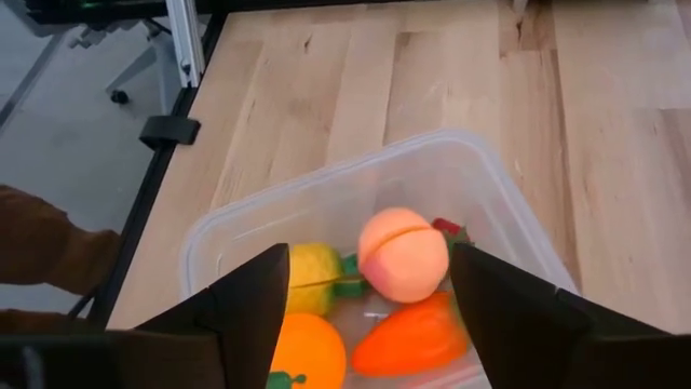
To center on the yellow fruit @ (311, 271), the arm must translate left.
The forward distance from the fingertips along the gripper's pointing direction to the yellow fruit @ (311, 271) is 8.6 centimeters.
